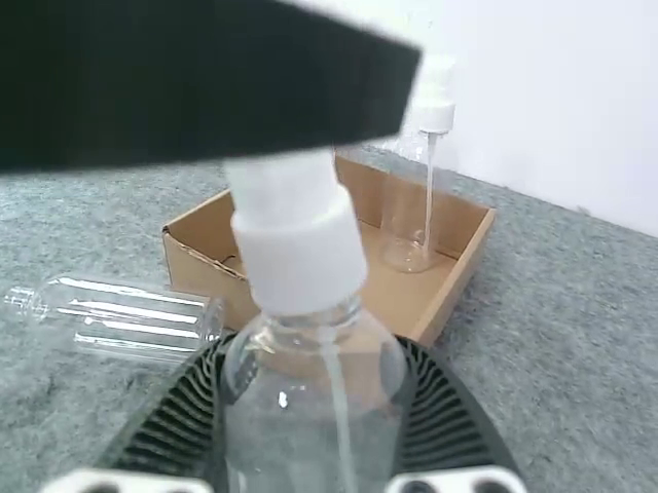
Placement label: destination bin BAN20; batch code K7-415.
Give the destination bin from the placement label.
Bin BAN20
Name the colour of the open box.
The open box is brown.
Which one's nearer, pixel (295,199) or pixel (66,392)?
Pixel (295,199).
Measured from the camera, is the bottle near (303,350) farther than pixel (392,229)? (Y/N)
N.
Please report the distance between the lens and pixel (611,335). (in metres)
Around 0.309 m.
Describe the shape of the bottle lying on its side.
It is a cylinder that narrows to a neck at one end.
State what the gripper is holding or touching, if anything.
The gripper is holding a clear bottle with a white pump or spray top.
